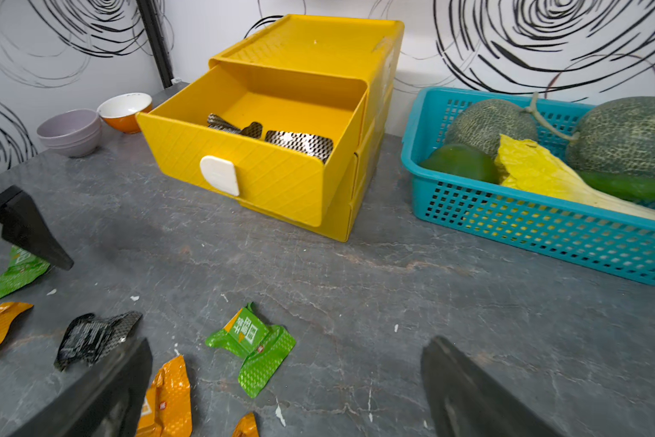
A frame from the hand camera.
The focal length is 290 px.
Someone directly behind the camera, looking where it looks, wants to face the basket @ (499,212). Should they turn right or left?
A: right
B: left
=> A
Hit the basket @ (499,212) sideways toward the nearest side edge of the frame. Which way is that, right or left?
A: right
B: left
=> A
